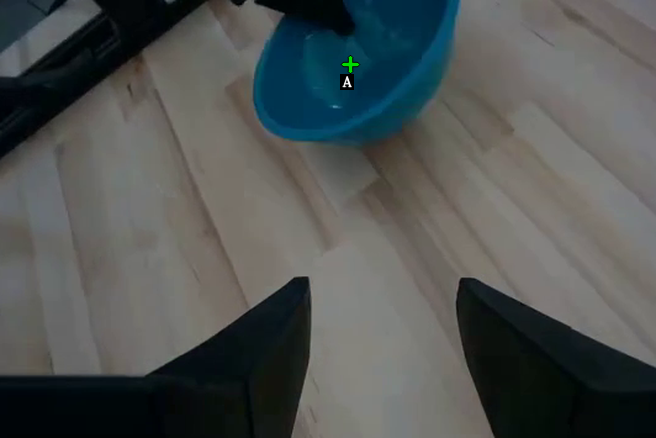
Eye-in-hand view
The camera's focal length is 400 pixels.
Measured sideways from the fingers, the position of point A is 0.006 m to the left.
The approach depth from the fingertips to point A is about 0.238 m.
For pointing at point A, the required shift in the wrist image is up.
